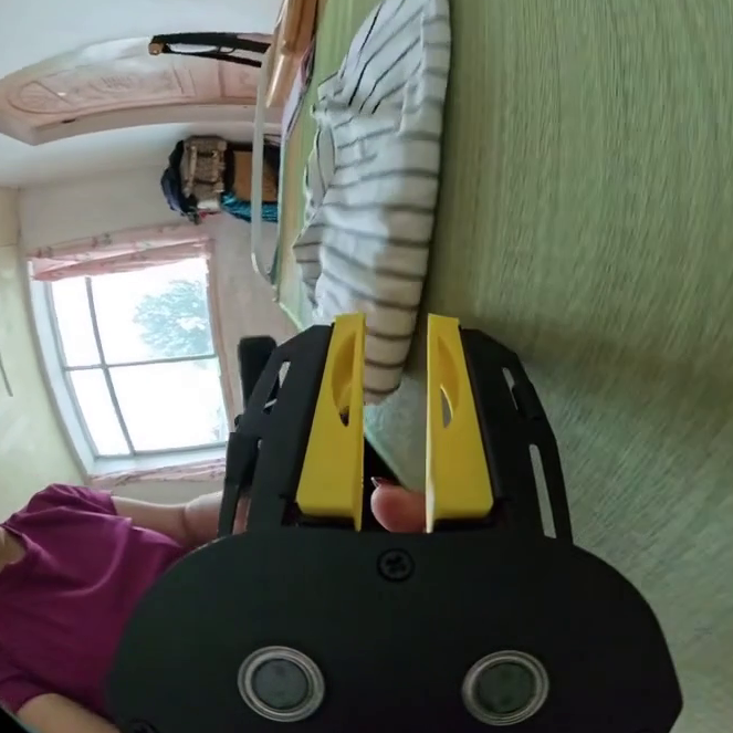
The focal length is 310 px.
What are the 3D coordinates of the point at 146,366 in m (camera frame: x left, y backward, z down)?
(2.742, -3.384, 0.068)

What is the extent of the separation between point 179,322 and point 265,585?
12.787ft

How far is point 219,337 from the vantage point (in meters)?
3.33

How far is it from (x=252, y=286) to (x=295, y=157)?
2.76 meters

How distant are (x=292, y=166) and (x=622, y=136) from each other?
847 millimetres

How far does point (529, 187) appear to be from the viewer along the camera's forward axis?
9.4cm

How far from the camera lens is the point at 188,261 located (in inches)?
115.32

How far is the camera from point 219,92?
133.7 cm

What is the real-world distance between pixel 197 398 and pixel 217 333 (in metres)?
1.03

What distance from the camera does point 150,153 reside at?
1.94m

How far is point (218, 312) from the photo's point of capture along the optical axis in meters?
3.20

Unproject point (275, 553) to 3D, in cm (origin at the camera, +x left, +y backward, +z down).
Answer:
(1.7, -5.2, 3.5)

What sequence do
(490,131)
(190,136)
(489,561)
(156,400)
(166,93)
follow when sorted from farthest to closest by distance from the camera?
(156,400) > (190,136) > (166,93) > (490,131) > (489,561)

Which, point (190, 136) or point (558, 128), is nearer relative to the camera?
point (558, 128)

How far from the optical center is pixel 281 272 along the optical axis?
951 millimetres

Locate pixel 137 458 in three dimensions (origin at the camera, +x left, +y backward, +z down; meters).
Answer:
(3.330, -3.813, 1.397)

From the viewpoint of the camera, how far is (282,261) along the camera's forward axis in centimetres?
91.2

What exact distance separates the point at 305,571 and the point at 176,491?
15.854 feet

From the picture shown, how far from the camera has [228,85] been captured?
127.3cm

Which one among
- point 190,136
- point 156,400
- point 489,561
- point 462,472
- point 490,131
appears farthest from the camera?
point 156,400

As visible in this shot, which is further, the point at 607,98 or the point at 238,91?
the point at 238,91

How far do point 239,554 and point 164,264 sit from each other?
358.6 cm

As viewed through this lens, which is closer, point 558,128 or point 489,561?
point 489,561
